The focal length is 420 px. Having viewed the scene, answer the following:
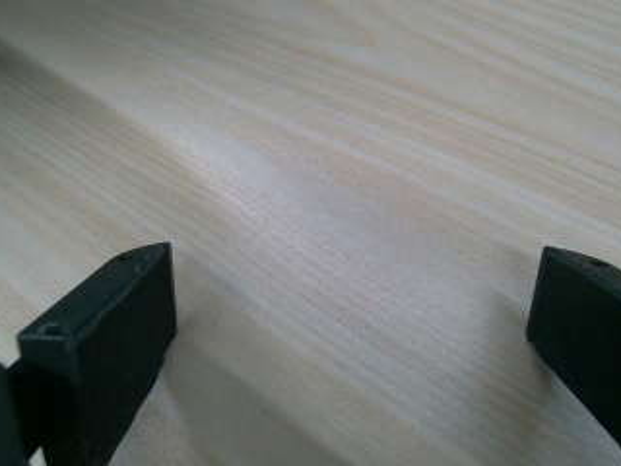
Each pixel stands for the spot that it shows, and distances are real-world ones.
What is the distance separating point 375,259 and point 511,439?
0.05 metres

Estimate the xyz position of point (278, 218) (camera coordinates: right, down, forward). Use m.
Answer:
(-0.009, -0.004, 0.117)

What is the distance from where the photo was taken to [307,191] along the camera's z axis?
12.1 centimetres

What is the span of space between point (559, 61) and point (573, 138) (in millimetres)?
36

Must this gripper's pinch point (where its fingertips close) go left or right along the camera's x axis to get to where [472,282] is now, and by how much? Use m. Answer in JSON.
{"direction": "right", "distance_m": 0.033}

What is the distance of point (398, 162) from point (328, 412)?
0.07 metres

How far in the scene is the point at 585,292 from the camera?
72 mm

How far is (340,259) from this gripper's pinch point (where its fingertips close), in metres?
0.001

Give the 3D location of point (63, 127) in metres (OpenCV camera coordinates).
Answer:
(-0.078, -0.033, 0.132)

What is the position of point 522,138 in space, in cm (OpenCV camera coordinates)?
(6.6, -2.9, 13.1)

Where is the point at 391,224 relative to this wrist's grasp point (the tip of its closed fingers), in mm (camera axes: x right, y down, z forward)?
(14, -9, 4)

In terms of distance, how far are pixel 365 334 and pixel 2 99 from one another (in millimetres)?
138

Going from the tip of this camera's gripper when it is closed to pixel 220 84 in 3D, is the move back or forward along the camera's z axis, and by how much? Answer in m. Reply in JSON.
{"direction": "forward", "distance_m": 0.029}

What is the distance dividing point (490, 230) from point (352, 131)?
5.0cm

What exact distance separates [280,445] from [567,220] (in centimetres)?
9.6

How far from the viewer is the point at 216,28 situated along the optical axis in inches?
6.09

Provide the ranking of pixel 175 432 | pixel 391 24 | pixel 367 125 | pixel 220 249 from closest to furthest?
pixel 175 432
pixel 220 249
pixel 367 125
pixel 391 24

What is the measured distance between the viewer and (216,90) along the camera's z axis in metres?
0.14

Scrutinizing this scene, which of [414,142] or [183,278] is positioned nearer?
[183,278]

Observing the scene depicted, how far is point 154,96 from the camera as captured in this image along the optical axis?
0.455 ft

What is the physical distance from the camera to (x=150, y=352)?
0.07 metres

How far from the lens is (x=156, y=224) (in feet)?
0.38

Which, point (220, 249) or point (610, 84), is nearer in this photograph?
point (220, 249)

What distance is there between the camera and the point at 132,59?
147 millimetres

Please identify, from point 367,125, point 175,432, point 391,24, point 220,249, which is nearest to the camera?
point 175,432

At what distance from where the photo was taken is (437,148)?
129mm

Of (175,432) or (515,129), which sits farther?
(515,129)
